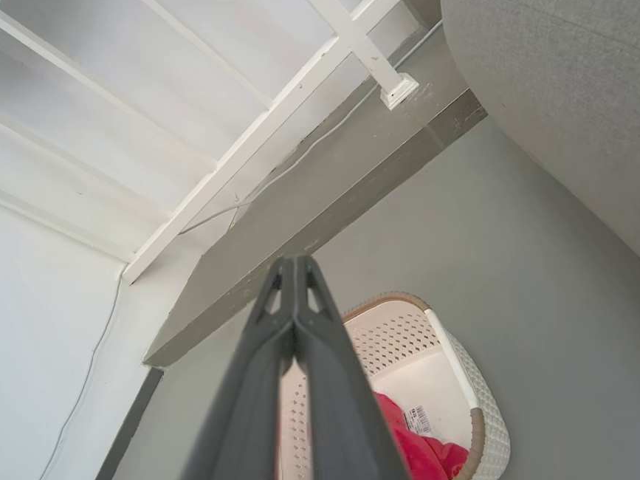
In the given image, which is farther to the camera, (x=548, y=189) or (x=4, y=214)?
(x=4, y=214)

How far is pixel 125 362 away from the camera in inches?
39.83

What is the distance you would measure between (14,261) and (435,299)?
0.971 m

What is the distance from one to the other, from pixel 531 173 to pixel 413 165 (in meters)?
0.214

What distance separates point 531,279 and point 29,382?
3.766 feet

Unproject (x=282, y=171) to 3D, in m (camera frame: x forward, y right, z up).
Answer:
(1.019, -0.106, 0.193)

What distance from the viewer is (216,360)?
0.913m

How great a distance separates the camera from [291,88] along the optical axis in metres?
0.724

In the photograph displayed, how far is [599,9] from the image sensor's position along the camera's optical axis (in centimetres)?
22.1

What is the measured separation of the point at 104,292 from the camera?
958 mm

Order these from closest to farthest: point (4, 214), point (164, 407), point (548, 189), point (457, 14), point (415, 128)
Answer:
1. point (457, 14)
2. point (548, 189)
3. point (415, 128)
4. point (4, 214)
5. point (164, 407)

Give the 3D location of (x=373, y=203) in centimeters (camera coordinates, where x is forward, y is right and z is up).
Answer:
(77.2, 11.0, 7.6)

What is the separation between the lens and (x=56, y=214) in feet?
2.804

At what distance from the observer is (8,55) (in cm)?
76.9

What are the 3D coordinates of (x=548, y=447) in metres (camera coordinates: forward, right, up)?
(0.396, 0.239, -0.217)

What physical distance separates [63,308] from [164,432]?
1.414ft

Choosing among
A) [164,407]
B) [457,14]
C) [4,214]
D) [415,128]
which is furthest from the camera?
[164,407]

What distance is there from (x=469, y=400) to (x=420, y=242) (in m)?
0.348

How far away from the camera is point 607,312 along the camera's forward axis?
0.419m

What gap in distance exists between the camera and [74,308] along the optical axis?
91.5 centimetres

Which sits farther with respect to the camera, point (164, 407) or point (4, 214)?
point (164, 407)

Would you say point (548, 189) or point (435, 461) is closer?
point (435, 461)

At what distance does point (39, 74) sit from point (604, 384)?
1.216 m
